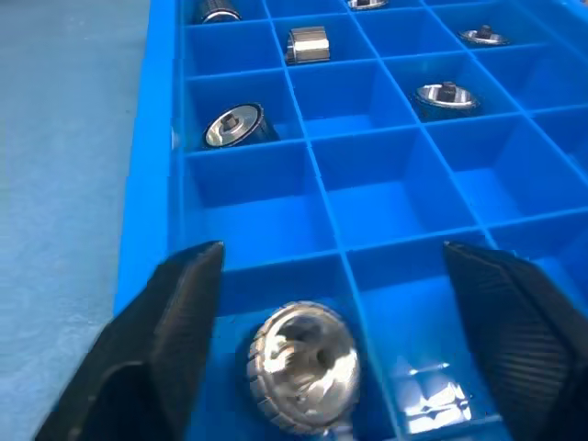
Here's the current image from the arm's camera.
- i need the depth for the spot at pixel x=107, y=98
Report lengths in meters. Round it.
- The distance from the camera to the spot at pixel x=107, y=98 is 0.25 metres.
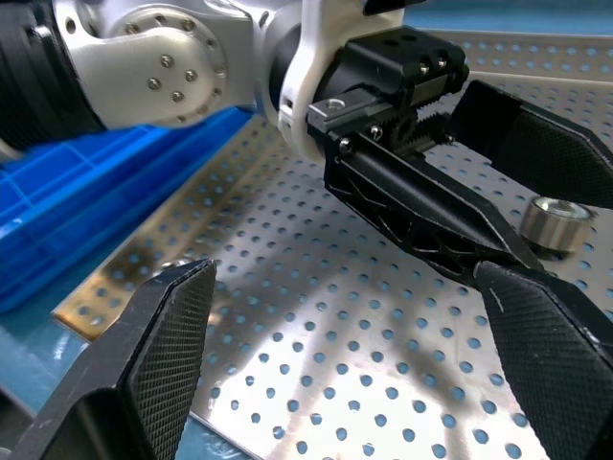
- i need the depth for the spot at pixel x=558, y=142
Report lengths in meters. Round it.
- The distance from the camera to the spot at pixel x=558, y=142 is 0.13 metres.
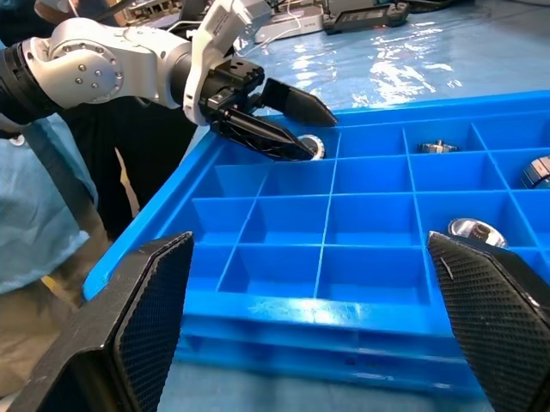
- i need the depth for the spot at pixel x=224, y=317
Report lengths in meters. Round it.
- The distance from the camera to the spot at pixel x=224, y=317 is 0.15 metres.
